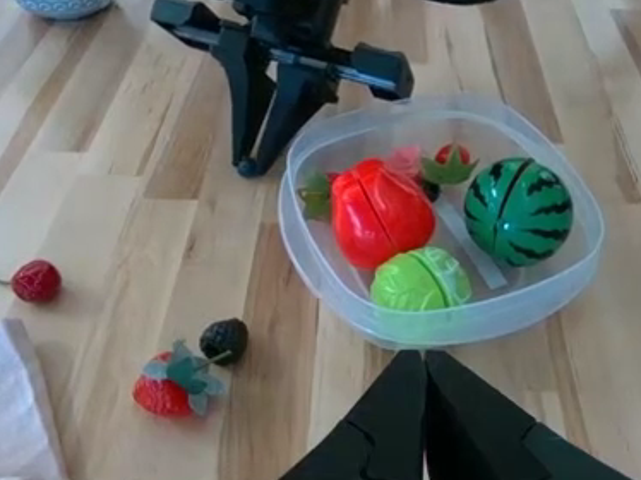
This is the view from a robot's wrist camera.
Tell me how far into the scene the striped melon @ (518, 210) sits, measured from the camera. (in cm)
29.7cm.
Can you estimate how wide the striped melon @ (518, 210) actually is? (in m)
0.058m.
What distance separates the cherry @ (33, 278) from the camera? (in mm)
316mm.
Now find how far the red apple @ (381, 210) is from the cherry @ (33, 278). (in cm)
20.3cm.
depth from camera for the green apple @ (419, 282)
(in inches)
11.1in.
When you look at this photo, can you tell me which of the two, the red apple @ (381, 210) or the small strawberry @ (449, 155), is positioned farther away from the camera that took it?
The small strawberry.
